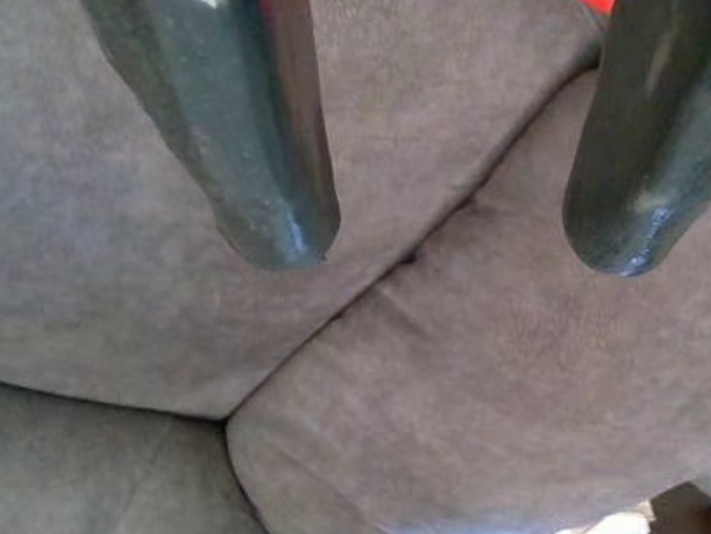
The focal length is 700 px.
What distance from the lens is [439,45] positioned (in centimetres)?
37.1

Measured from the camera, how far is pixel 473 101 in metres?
0.396

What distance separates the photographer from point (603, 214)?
8.6 cm

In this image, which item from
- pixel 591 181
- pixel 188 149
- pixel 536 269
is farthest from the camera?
pixel 536 269

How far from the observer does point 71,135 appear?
1.268ft

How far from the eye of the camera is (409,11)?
1.172ft

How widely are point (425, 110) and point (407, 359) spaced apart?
0.172 metres

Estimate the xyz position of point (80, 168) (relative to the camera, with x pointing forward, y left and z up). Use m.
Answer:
(0.404, 0.148, 0.053)

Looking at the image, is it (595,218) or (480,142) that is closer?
(595,218)

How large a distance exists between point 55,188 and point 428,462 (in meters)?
0.300

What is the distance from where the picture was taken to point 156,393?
23.98 inches

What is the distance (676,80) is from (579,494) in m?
0.472

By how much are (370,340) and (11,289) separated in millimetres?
237

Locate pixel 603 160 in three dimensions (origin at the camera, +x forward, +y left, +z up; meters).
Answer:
(0.086, -0.031, 0.014)

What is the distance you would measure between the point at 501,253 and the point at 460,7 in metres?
0.138

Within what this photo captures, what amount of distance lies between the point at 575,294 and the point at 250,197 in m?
0.333

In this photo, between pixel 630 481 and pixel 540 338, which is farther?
pixel 630 481

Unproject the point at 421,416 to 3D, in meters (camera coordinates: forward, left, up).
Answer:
(0.485, -0.047, -0.105)

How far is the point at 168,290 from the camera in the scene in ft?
1.609

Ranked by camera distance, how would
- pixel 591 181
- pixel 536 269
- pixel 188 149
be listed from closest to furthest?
pixel 188 149
pixel 591 181
pixel 536 269

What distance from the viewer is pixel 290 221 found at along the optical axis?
0.084m

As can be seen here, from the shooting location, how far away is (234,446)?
649mm
